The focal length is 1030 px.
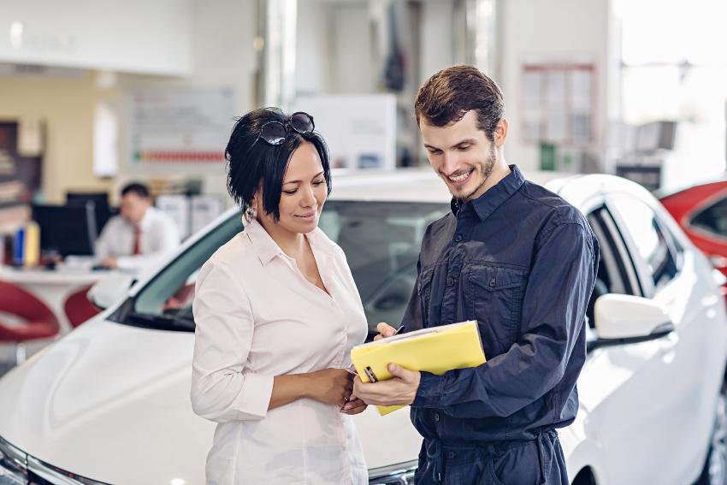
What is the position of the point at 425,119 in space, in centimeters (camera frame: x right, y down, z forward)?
(11, -21, 175)

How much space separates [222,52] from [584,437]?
6693 millimetres

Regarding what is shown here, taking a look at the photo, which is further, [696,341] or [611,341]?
[696,341]

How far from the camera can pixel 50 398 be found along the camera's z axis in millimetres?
2469

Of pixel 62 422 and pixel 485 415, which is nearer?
pixel 485 415

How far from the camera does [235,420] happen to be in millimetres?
1778

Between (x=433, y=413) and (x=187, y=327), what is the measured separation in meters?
1.10

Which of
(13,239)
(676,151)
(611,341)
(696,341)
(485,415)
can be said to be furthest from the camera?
(676,151)

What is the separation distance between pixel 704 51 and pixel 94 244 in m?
5.69

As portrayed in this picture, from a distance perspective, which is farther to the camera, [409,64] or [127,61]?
[409,64]

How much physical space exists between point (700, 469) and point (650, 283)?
843mm

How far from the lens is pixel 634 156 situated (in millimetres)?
8711

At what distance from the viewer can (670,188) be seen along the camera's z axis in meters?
7.23

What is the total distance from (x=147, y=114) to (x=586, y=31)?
3.68 metres

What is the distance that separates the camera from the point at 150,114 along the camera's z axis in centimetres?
847

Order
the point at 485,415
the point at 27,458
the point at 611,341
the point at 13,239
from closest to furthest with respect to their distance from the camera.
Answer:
the point at 485,415 < the point at 27,458 < the point at 611,341 < the point at 13,239

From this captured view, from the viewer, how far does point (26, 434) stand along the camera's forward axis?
2.30m

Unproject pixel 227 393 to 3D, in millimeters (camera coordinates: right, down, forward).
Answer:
(-227, 253, 1719)

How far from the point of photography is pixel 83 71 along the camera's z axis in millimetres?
8453

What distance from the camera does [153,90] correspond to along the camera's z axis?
8484 mm

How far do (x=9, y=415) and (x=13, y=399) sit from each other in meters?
0.10

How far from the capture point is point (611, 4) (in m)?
8.45

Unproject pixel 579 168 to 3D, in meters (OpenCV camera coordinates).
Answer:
(1.81, -0.62, 8.63)
